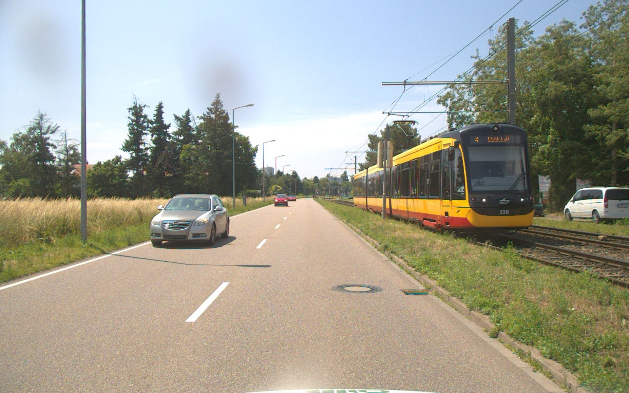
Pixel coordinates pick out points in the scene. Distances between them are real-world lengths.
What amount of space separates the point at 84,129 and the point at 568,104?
109 feet

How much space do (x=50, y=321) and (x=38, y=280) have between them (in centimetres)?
365

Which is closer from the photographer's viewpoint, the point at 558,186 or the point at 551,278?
the point at 551,278

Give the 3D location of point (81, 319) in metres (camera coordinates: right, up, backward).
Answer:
(-2.98, -1.50, -6.62)

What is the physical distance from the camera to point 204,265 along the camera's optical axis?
38.3 ft

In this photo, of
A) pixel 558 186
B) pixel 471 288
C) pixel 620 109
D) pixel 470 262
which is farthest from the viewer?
pixel 558 186

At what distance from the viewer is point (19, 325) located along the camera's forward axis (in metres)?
6.25

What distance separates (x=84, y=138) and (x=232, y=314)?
9.42 metres

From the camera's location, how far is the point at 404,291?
28.6ft

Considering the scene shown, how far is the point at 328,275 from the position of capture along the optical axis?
10.5 meters

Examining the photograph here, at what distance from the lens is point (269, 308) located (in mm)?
7345

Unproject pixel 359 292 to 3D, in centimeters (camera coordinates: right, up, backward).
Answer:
(64, -154, -857)

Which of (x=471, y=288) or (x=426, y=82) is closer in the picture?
(x=471, y=288)

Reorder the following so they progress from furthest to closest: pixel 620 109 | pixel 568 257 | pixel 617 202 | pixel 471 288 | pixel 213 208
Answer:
pixel 620 109
pixel 617 202
pixel 213 208
pixel 568 257
pixel 471 288

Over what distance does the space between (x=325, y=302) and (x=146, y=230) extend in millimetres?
14175

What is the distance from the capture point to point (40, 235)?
1406 centimetres

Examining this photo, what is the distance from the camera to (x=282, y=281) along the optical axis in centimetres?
954

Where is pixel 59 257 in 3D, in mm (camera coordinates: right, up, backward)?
(-5906, -1401, -12013)

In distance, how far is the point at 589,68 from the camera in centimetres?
3727

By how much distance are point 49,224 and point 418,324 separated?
1159cm

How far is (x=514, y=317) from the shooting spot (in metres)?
5.84

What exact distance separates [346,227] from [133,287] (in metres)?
17.6

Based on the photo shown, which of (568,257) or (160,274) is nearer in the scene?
(160,274)
